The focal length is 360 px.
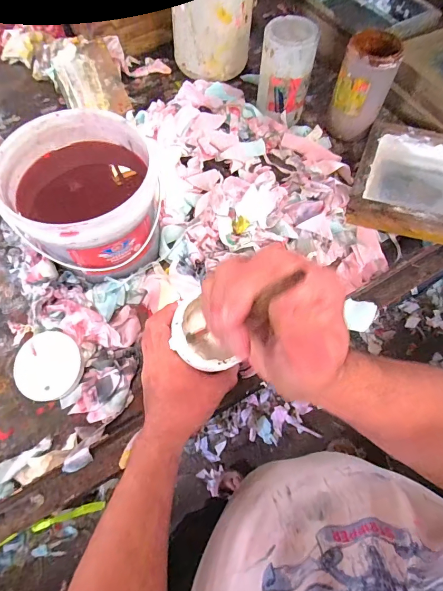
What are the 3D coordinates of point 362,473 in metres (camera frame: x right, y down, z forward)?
(0.150, 0.189, 0.388)

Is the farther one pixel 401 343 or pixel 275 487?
pixel 401 343

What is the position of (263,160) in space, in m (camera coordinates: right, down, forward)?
(0.080, -0.257, 0.696)

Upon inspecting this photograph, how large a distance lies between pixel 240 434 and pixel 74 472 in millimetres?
975

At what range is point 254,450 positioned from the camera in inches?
53.03

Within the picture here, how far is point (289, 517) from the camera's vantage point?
0.34m

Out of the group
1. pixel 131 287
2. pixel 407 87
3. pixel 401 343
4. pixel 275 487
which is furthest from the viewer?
pixel 401 343

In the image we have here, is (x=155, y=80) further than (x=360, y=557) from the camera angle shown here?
Yes

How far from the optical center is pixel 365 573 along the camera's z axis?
268 millimetres

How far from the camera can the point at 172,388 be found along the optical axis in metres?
0.41

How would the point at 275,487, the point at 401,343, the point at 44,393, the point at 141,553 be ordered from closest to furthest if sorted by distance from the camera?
the point at 141,553
the point at 275,487
the point at 44,393
the point at 401,343

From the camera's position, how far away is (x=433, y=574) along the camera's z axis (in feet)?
0.82

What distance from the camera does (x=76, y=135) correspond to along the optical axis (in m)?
0.53

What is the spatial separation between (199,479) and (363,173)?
115.1 cm

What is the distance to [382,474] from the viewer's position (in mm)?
394

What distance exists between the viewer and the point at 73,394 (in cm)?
51.0

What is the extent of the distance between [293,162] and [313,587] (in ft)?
2.08

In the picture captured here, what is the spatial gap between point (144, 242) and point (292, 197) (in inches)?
10.89

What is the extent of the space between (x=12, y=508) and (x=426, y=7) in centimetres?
122.3

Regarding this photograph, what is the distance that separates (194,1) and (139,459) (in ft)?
2.53

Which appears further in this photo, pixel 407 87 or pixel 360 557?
pixel 407 87

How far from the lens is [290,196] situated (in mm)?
640

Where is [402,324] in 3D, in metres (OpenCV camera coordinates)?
(0.766, 0.124, 1.544)
